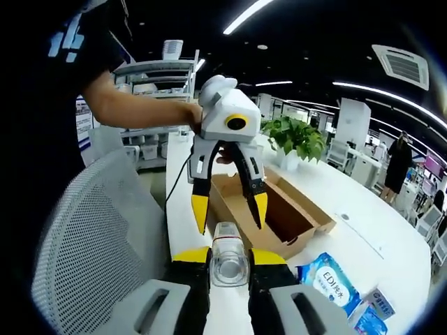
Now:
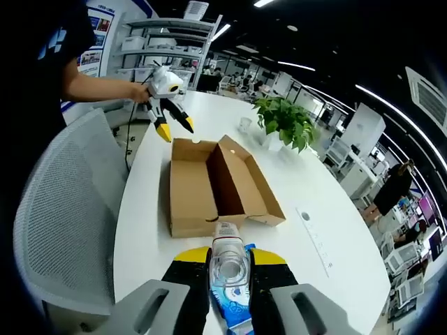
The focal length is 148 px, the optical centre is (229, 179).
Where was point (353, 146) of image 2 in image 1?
[348, 142]
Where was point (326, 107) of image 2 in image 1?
[311, 114]
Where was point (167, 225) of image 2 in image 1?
hidden
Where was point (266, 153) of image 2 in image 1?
[287, 173]
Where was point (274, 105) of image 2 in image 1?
[285, 124]
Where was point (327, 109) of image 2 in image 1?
[312, 117]
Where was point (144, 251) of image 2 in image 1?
[224, 301]
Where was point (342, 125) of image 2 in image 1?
[332, 126]
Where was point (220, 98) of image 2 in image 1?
hidden
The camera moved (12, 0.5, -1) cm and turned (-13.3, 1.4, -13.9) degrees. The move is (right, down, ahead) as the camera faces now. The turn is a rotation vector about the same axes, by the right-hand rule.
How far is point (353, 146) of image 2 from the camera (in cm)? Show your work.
Match in image 1: (348, 142)
Lens distortion: too large to triangulate
Depth: about 358.5 cm
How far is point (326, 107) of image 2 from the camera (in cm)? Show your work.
Match in image 1: (311, 114)
Lens distortion: too large to triangulate
Depth: about 460.8 cm
